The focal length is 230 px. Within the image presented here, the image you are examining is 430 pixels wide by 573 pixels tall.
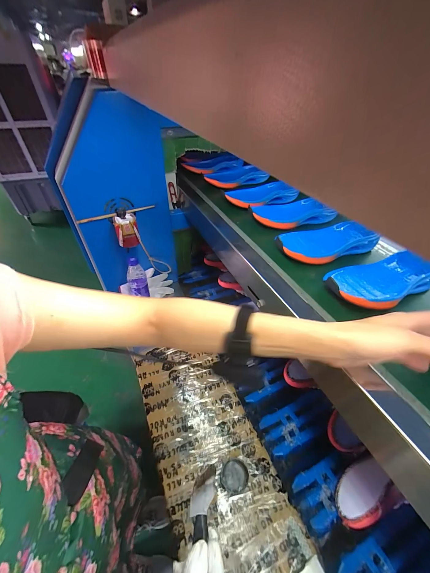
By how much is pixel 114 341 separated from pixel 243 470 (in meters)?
0.442

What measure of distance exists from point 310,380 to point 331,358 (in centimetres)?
39.9

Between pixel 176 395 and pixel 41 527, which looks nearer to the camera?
pixel 41 527

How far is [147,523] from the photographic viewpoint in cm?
89.5

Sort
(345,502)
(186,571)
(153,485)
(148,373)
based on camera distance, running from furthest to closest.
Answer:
(153,485)
(148,373)
(345,502)
(186,571)

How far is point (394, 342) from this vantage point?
0.227m

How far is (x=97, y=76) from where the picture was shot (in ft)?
1.846

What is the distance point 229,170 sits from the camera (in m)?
0.818

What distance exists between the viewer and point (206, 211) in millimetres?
678

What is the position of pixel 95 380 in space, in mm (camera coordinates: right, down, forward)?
(-687, 542, 1344)

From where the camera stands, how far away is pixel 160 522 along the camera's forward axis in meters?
0.939

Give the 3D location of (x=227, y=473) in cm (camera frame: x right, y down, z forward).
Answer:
(2.7, 41.3, 51.4)

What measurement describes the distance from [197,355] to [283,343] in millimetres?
505

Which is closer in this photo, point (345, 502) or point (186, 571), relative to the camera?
point (186, 571)

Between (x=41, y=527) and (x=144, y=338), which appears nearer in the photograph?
(x=41, y=527)

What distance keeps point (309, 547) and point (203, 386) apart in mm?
373

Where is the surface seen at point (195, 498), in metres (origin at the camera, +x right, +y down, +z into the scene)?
(-0.026, 0.287, 0.317)

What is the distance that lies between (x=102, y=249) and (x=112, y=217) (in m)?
0.133

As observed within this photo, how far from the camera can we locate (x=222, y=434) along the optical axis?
1.902 ft

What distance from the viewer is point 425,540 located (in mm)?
476

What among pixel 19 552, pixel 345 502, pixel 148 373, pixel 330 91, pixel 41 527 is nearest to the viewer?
pixel 19 552

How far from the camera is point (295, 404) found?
0.671 m

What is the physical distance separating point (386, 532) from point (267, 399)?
15.81 inches
